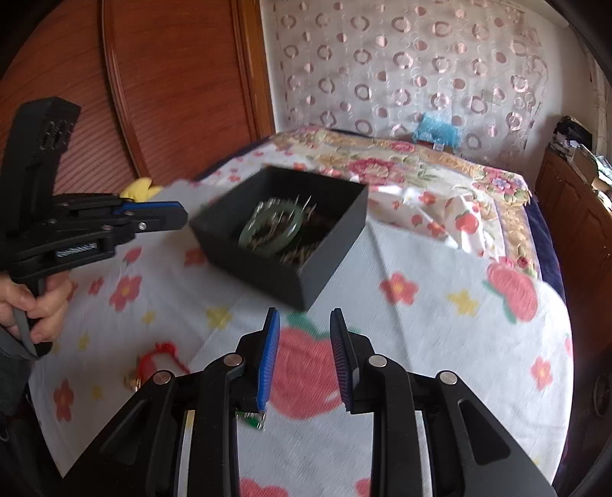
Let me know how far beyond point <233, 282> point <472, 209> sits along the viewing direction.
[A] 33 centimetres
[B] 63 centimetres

[A]

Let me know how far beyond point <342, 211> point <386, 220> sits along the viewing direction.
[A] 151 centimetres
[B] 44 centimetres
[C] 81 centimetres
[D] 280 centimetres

[B]

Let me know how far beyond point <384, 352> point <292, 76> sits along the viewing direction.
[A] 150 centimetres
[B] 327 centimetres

[A]

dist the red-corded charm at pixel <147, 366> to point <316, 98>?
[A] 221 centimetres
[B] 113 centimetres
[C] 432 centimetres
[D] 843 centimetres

[A]

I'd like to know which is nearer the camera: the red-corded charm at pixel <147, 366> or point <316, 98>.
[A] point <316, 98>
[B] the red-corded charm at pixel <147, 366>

[B]

